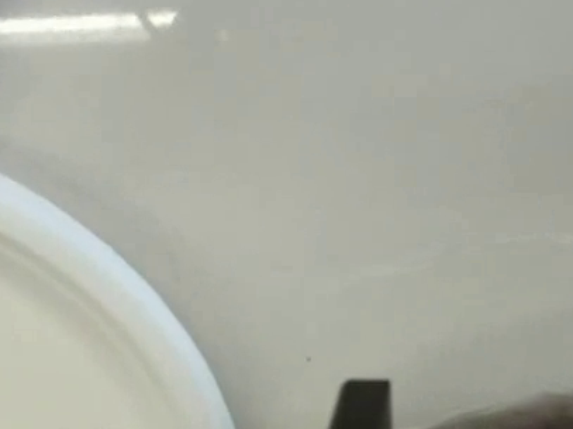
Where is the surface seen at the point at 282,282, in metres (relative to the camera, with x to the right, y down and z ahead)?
(-0.001, 0.020, 0.307)

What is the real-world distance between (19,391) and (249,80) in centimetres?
11.2

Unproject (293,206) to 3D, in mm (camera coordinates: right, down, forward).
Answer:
(3, -2, 301)

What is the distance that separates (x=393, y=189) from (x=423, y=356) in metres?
0.054

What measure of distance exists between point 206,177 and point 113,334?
0.050 meters

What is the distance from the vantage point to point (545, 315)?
310 mm

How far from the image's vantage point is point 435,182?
0.982ft

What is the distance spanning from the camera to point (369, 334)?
12.26 inches

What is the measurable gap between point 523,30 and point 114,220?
0.126 m

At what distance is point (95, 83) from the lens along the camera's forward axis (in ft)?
0.960

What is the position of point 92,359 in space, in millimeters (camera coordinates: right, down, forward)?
(-54, 42, 308)

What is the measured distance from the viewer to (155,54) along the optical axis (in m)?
0.291

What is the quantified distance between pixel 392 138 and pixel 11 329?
0.120 m

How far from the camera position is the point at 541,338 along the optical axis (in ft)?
1.024

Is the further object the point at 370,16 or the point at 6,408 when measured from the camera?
the point at 6,408

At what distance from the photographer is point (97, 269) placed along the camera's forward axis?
0.284m

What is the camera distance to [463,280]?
307 mm

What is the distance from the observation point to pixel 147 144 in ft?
0.974

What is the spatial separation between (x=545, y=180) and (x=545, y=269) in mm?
28
